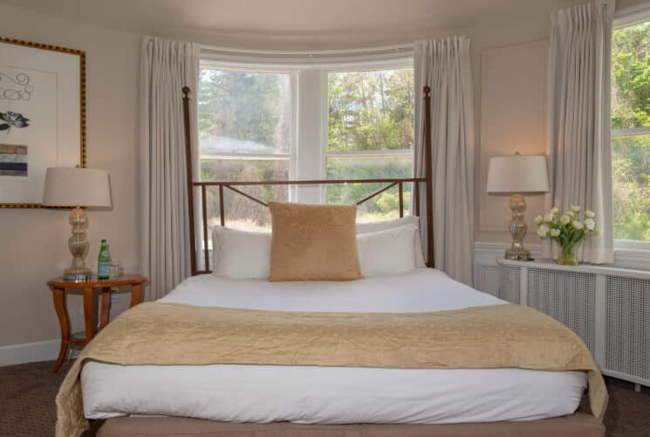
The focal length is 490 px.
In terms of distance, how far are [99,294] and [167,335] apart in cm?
223

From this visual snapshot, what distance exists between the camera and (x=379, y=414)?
1.56m

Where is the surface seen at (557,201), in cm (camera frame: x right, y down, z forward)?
(151, -11, 316)

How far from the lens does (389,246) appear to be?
308cm

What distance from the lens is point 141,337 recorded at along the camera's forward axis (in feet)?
5.33

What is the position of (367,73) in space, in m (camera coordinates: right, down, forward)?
(0.34, -1.16, 3.91)

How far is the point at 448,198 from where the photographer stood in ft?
11.6

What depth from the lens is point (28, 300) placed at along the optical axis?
10.7ft

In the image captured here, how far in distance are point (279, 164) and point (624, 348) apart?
2621mm

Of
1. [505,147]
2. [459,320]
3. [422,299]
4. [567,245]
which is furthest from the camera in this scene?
[505,147]

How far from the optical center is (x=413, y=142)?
3785mm

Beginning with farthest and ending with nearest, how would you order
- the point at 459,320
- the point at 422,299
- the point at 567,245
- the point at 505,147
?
the point at 505,147
the point at 567,245
the point at 422,299
the point at 459,320

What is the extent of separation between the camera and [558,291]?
2930 millimetres

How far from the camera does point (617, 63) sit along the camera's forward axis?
3068mm

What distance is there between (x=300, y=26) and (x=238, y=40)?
0.53 m

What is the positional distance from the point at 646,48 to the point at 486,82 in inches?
38.4

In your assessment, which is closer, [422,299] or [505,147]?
[422,299]

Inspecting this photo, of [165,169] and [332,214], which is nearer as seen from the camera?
[332,214]

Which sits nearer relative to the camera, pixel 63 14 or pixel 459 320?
pixel 459 320

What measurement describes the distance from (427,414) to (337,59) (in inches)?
117

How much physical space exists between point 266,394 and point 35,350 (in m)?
2.47

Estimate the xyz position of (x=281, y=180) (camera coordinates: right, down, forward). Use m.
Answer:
(-0.35, -0.30, 3.91)

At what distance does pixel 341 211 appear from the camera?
2990 millimetres
